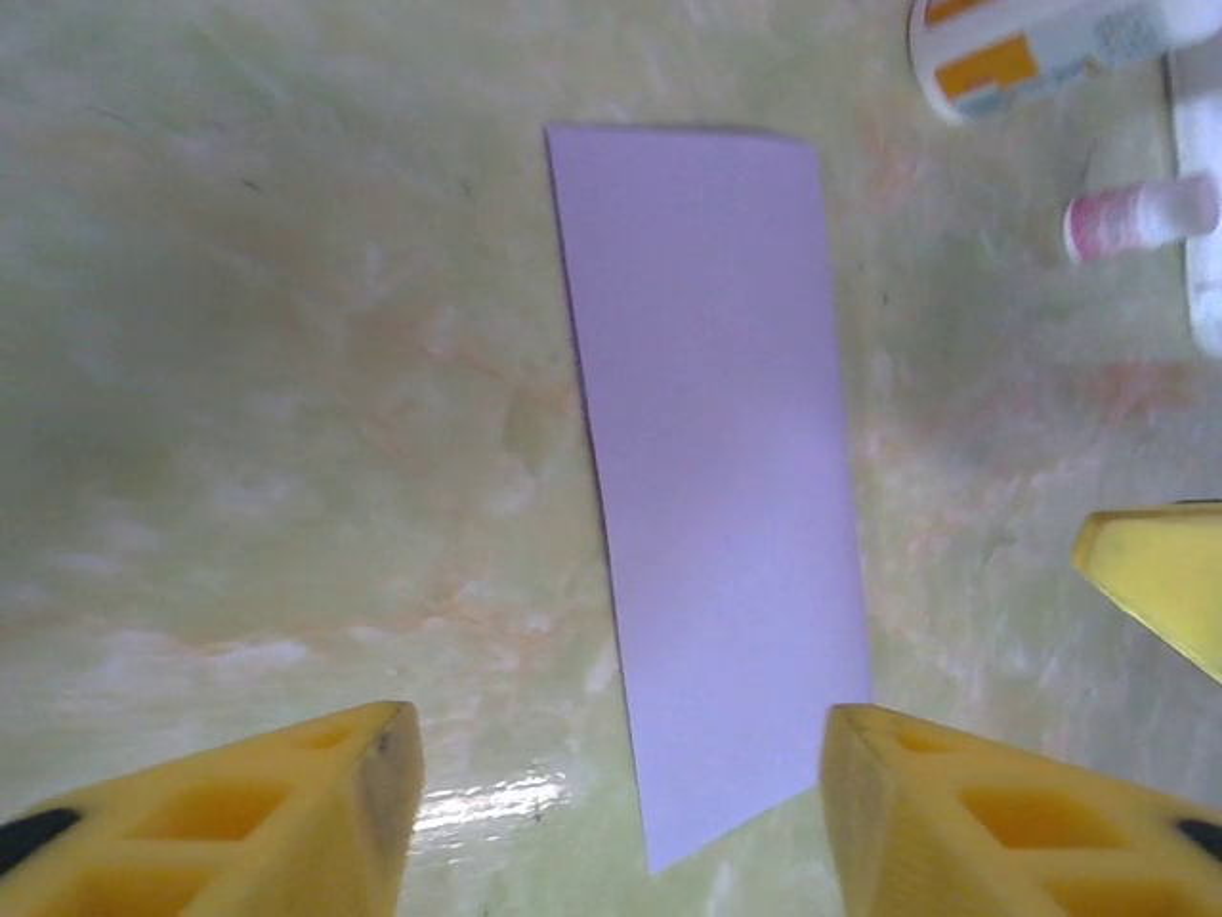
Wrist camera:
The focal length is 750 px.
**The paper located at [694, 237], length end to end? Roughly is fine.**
Maybe 8 in.

